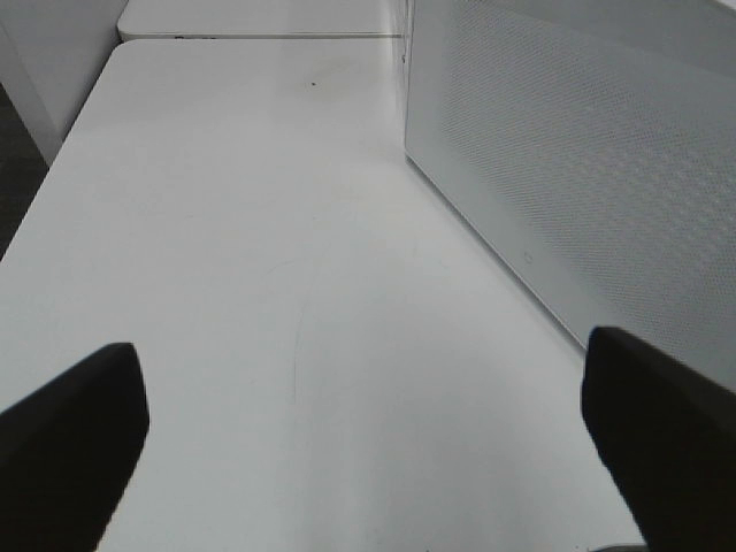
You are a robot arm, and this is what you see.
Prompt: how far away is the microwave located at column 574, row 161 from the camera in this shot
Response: 33.9 centimetres

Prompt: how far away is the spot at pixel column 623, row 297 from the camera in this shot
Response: 34.4 centimetres

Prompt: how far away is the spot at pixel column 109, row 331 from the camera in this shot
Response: 42.8 centimetres

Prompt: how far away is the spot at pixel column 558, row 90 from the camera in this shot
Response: 32.9 centimetres

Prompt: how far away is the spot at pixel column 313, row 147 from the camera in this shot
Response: 56.9 centimetres

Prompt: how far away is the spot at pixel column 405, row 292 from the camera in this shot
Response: 45.2 centimetres

